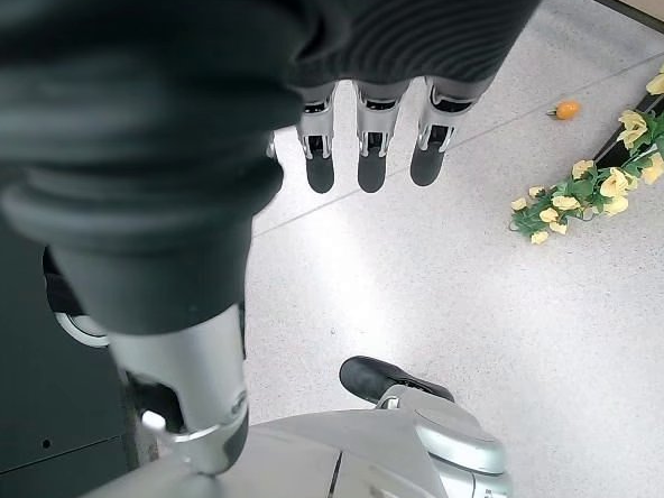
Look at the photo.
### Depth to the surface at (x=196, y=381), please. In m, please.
0.070 metres

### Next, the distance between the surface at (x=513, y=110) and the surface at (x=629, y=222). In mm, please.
279 millimetres

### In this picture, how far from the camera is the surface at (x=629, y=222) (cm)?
58.8 centimetres

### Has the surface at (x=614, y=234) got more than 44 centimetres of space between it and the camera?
yes

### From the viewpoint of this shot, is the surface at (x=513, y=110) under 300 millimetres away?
no

